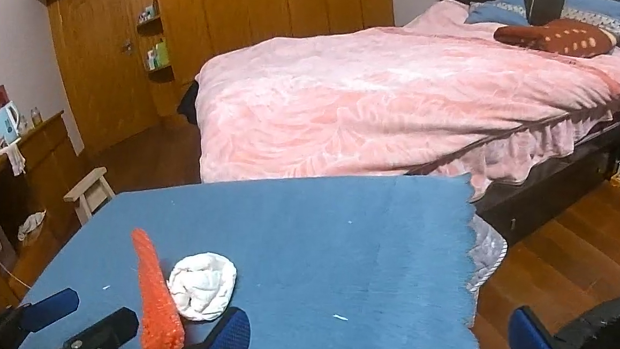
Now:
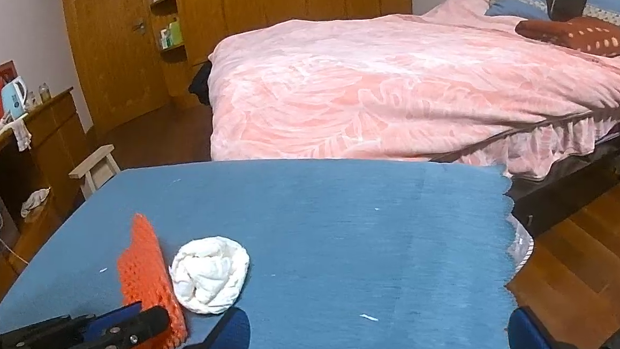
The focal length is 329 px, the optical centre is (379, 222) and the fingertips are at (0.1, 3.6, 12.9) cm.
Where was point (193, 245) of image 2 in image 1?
[187, 261]
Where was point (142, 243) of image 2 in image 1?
[143, 259]
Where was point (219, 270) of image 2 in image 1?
[210, 282]
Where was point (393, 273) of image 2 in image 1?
[363, 278]
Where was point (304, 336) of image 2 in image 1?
[286, 337]
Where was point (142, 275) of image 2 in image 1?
[144, 289]
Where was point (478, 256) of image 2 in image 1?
[440, 260]
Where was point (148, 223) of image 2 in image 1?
[146, 239]
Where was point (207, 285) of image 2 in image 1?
[201, 295]
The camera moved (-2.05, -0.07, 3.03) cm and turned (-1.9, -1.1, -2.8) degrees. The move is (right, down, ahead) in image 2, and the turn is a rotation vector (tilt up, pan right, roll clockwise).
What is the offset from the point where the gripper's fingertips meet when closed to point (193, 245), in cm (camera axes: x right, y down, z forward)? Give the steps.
Match in image 1: (187, 261)
Lens distortion: too large to triangulate
Depth ≈ 19.8 cm
Right of the camera ≈ -12.7 cm
Down from the camera ≈ 1.5 cm
Offset = (right, down, depth) - fingertips = (-12.7, 1.5, 19.8) - (0.1, 3.6, 12.9) = (-12.8, -2.1, 6.9) cm
Between the fingers? no
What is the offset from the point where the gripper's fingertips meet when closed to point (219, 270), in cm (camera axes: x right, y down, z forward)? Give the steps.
Match in image 1: (210, 282)
Lens distortion: too large to triangulate
Depth ≈ 20.4 cm
Right of the camera ≈ -11.0 cm
Down from the camera ≈ 3.3 cm
Offset = (right, down, depth) - fingertips = (-11.0, 3.3, 20.4) - (0.1, 3.6, 12.9) = (-11.1, -0.3, 7.5) cm
Between the fingers? no
